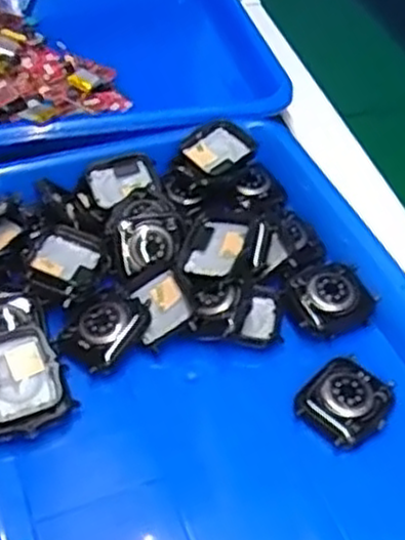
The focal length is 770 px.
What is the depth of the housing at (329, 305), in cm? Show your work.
Edge pixels: (283, 301), (376, 302)
Real span ≈ 5.0 cm
Apparent span = √((376 − 283)² + (302 − 301)²) = 93 px
Depth = focal length × real span ÷ apparent span = 770 × 5.0 ÷ 93 = 41.4 cm
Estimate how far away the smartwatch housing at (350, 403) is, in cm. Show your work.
Edge pixels: (311, 377), (379, 431)
Real span ≈ 4.1 cm
Apparent span = √((379 − 311)² + (431 − 377)²) = 87 px
Depth = focal length × real span ÷ apparent span = 770 × 4.1 ÷ 87 = 36.3 cm
